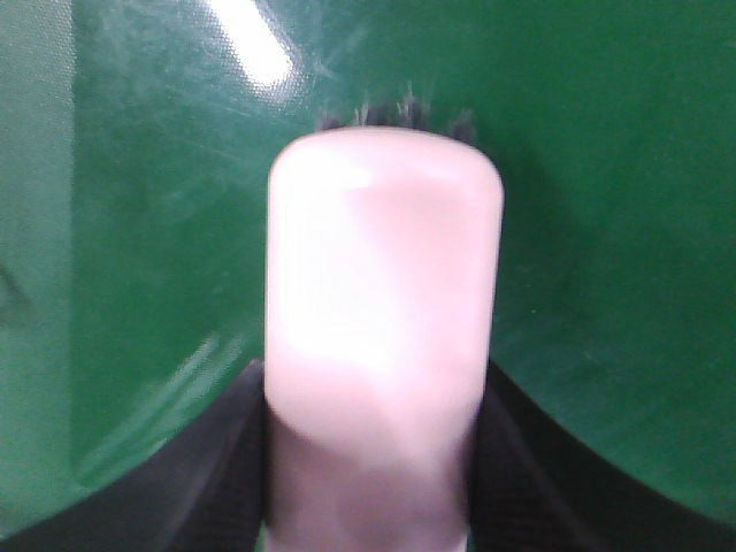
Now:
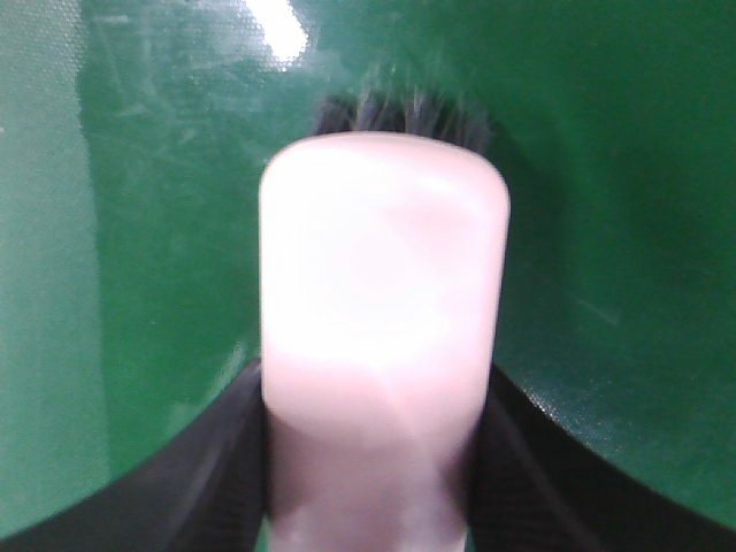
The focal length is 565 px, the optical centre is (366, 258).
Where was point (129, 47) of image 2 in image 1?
out of view
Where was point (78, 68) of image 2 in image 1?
out of view
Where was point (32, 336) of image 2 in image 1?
[11, 182]
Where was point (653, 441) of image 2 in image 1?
[536, 272]
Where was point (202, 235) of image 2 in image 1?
[163, 83]
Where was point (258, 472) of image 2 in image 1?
on the gripper
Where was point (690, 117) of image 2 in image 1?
out of view
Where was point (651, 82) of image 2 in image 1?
out of view
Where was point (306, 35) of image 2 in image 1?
out of view
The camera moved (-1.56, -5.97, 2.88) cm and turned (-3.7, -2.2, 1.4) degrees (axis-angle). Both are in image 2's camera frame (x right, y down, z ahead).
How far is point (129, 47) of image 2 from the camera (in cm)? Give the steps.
In image 1: out of view, so can't triangulate
Depth ≈ 13.3 cm
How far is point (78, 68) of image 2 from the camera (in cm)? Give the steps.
In image 1: out of view, so can't triangulate
Depth ≈ 13.7 cm
